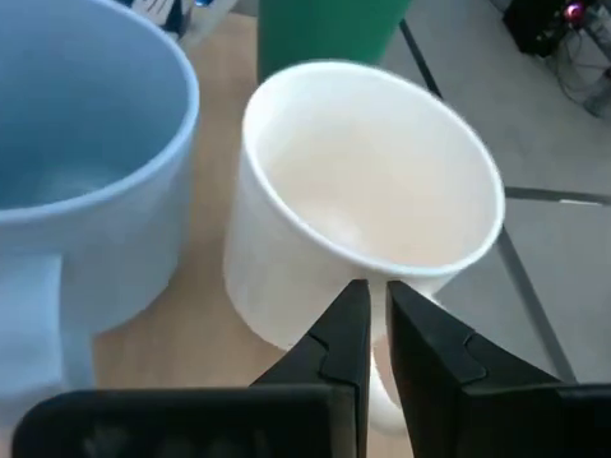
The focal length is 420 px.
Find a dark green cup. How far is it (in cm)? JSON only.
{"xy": [311, 28], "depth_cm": 19.6}
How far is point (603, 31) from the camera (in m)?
3.047
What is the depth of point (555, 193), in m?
2.111
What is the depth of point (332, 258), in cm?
11.2
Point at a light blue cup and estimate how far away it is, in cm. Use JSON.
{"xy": [70, 89], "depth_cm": 14.3}
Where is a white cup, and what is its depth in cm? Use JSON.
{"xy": [370, 202], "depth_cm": 18.7}
